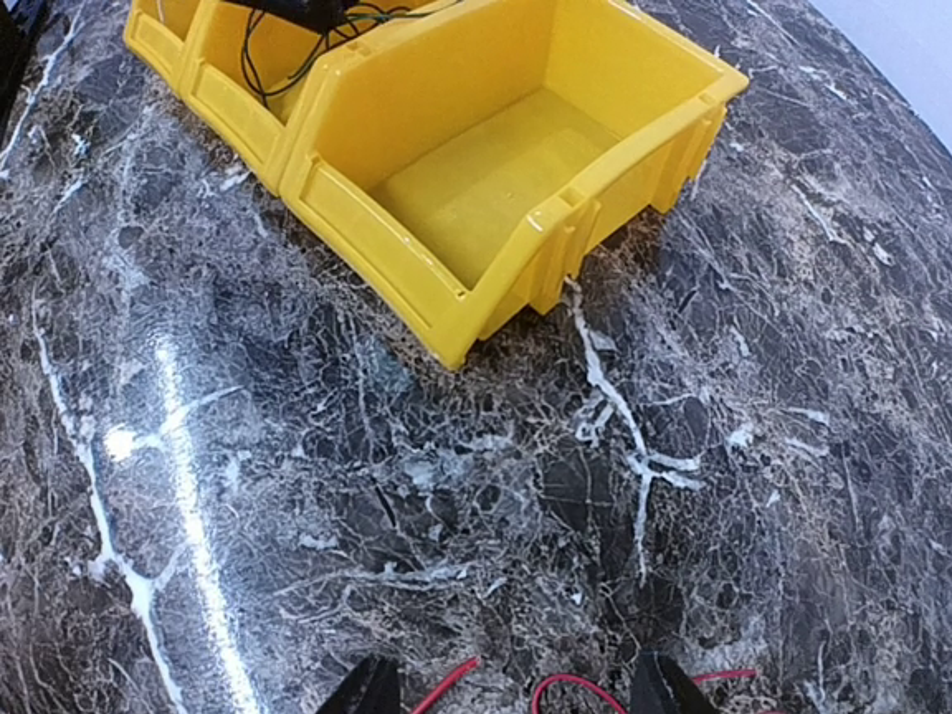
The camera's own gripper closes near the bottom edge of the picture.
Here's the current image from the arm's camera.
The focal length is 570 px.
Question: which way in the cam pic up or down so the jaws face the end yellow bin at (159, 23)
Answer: Up

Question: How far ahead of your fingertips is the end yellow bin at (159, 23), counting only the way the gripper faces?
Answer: 276 millimeters

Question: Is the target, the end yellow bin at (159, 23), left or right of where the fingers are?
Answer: Left

